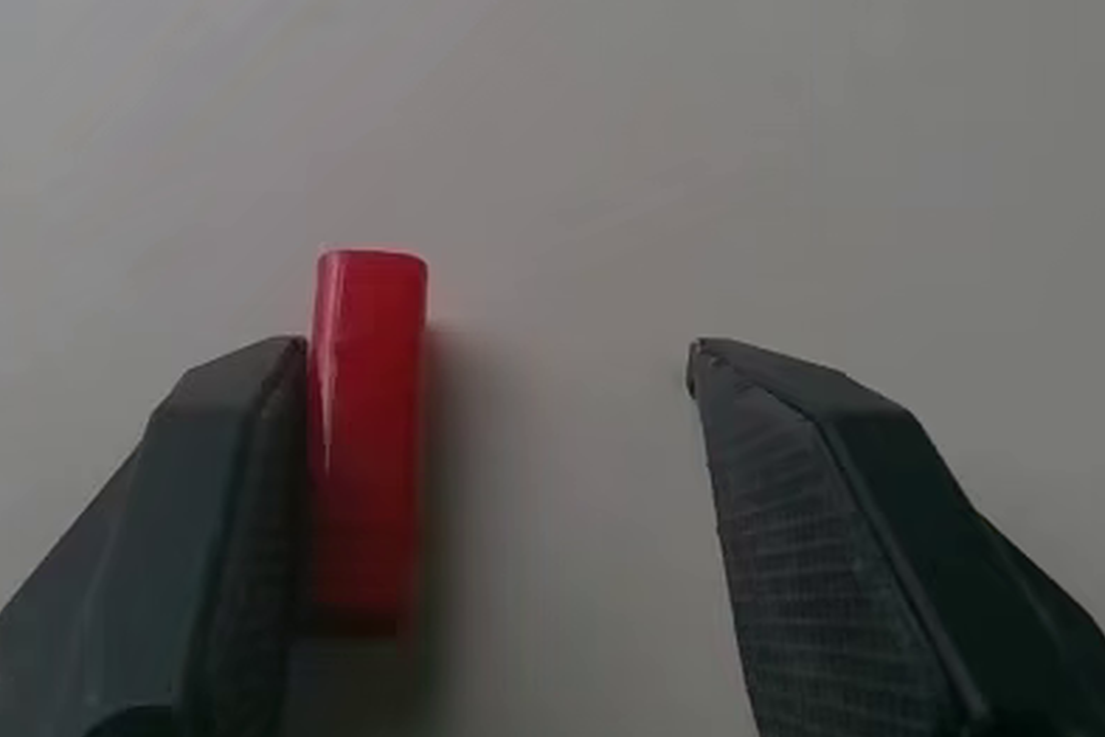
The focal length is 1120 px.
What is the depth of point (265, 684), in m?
0.077
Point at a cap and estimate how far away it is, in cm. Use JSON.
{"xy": [364, 434], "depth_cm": 9.4}
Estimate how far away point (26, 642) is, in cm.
6.3
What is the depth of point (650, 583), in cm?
9.5
